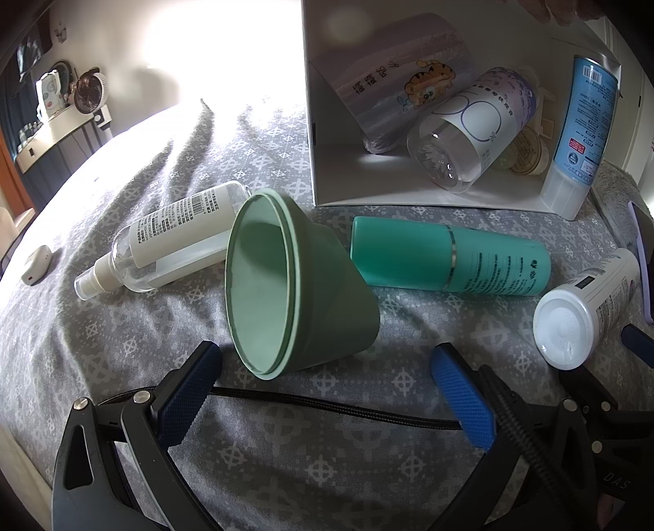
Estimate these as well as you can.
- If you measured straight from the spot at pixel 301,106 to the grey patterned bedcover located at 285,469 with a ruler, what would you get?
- Around 17 inches, point to point.
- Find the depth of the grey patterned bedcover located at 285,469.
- I'd say 4 inches.
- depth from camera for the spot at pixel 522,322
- About 5 inches from the camera.
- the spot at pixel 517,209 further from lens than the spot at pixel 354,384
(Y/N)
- Y
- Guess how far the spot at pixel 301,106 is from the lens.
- The camera is 13 inches from the spot at pixel 301,106.
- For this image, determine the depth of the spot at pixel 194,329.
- Somewhere near 5 inches.
